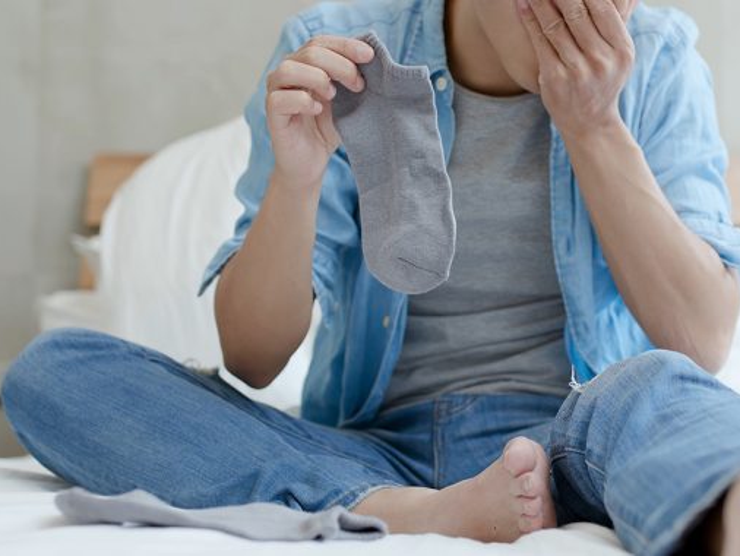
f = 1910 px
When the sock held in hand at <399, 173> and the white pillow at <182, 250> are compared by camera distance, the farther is the white pillow.
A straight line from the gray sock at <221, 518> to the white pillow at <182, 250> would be 1.0 m long.
